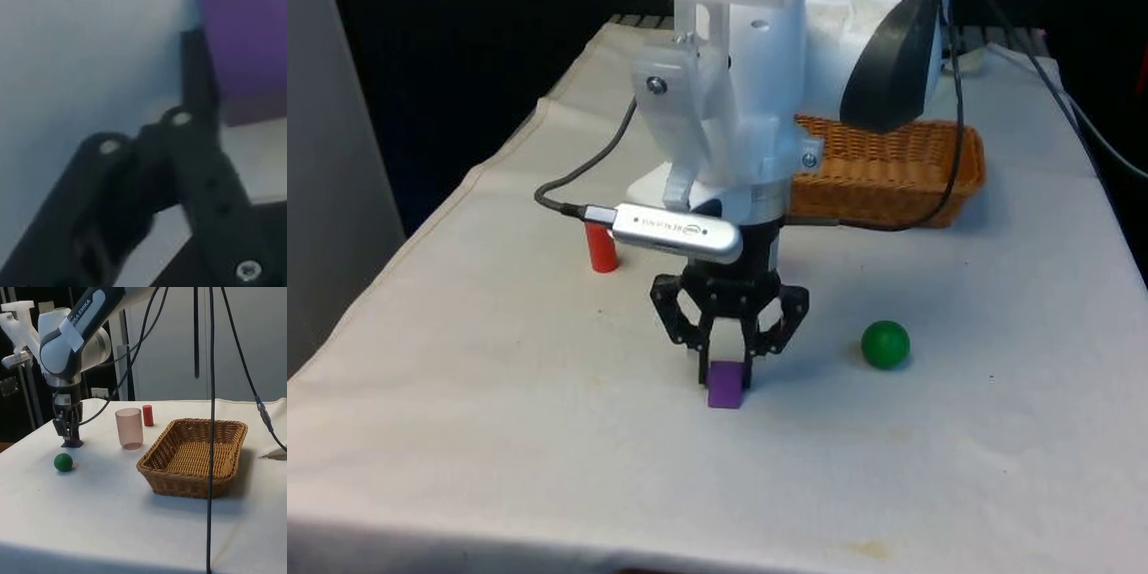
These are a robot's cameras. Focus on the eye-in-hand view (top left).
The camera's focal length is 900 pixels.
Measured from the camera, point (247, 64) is 0.233 m away.
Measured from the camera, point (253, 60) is 0.233 m away.
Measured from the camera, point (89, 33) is 0.253 m away.
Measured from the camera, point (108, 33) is 0.253 m away.
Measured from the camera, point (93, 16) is 0.250 m away.
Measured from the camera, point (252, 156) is 0.277 m away.
